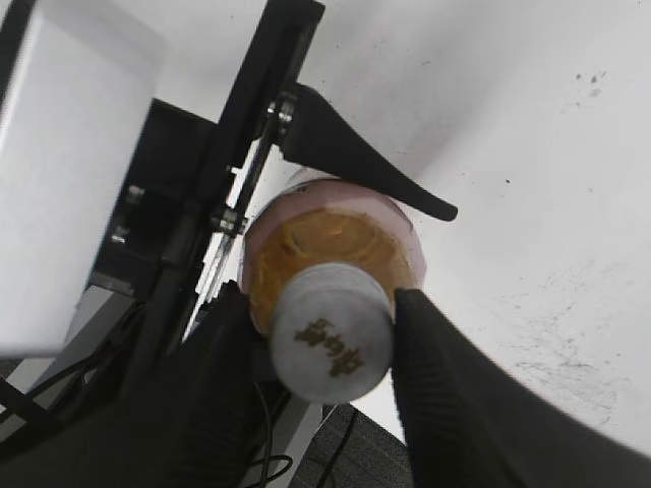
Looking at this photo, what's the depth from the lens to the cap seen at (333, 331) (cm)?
Close to 10.6 cm.
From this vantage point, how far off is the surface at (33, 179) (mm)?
Its depth is about 81 mm.
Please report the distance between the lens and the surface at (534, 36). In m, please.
It's 0.296 m away.
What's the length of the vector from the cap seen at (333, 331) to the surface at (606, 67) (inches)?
10.9 in or so.
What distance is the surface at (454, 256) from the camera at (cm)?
Looks like 32.0 cm.
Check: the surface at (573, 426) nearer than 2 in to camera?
no
